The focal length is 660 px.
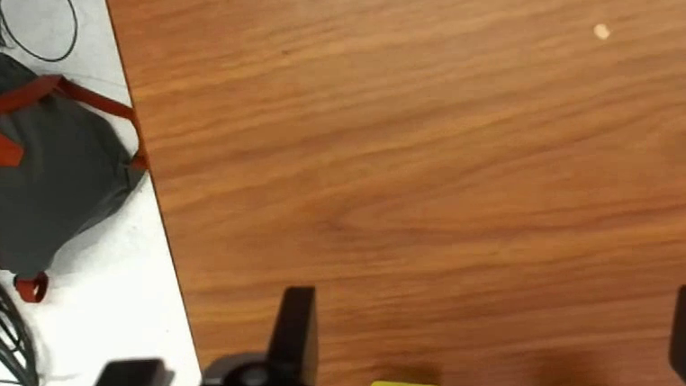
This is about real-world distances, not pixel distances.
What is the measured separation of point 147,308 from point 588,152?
1.037m

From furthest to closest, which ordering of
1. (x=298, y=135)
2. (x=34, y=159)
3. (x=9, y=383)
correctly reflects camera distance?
(x=9, y=383)
(x=34, y=159)
(x=298, y=135)

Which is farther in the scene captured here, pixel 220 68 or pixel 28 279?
pixel 28 279

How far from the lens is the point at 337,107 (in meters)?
0.260

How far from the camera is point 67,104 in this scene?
41.32 inches

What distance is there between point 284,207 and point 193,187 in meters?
0.041

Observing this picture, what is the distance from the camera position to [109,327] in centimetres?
118.5

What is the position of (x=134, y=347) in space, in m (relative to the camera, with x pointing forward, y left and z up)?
(1.175, 0.365, -0.274)

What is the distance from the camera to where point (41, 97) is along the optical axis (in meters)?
0.998

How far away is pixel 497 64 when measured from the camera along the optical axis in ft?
0.792

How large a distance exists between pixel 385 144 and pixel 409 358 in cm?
8.8

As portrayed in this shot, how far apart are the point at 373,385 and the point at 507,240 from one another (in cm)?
8.1

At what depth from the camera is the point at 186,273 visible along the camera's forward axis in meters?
0.288

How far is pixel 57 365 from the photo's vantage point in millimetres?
1231

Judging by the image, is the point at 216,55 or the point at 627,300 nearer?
the point at 627,300

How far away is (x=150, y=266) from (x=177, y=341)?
0.137m

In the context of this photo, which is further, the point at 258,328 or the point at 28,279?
the point at 28,279

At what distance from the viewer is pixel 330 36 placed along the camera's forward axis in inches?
10.15

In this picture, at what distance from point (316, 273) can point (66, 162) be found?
84.2 cm

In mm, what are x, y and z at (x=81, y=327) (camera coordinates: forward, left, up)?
(1202, 465, -241)

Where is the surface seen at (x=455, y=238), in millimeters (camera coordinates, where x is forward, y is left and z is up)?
(254, -44, -18)

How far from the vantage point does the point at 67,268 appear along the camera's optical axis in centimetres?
119.2

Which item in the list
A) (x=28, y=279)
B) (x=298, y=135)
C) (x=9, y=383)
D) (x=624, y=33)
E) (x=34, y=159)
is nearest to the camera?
(x=624, y=33)
